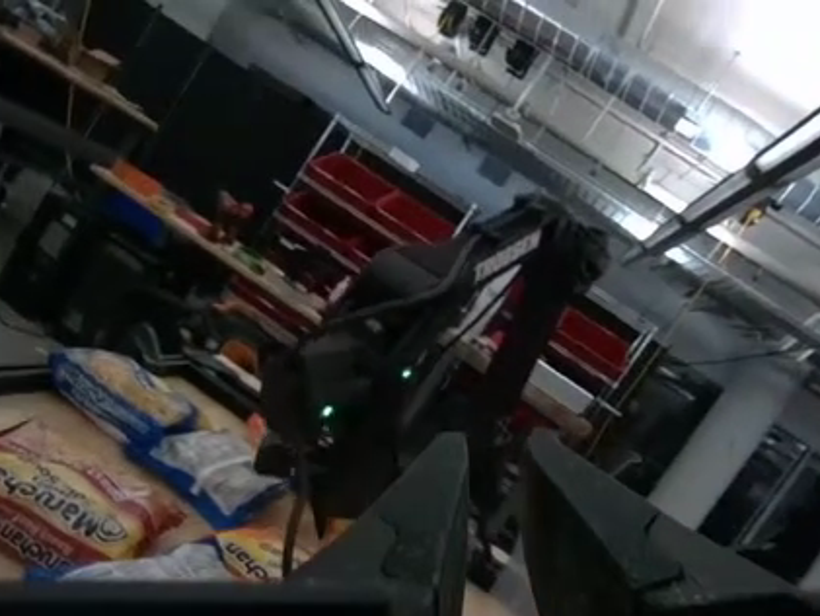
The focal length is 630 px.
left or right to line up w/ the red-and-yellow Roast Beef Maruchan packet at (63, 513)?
left
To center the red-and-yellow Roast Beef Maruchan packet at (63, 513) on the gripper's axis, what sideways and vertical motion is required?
left 0.236 m / down 0.159 m
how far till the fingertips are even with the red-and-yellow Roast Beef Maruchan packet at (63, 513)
0.220 m
